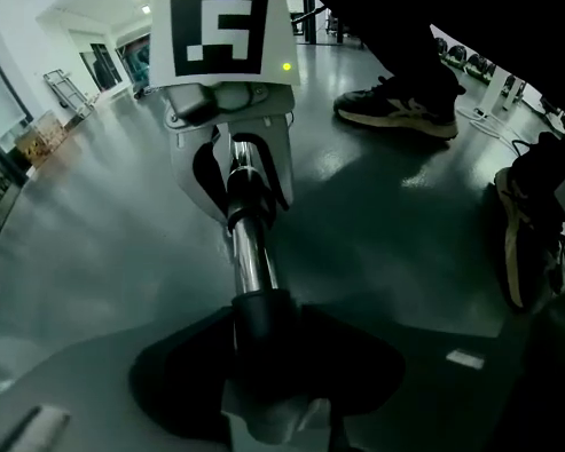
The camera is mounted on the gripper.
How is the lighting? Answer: Dim, with a greenish tint
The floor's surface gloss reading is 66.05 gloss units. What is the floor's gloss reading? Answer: 66.05 gloss units
What depth would a depth sensor at the camera report for the spot at (250, 262)? Answer: 11.9 centimetres from the camera.
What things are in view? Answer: A gripper, a shiny metal rod with black parts, a black-and-white marker, a person's dark shoes, a cart and a glossy floor.
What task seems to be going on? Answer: Gripping a shiny metal rod
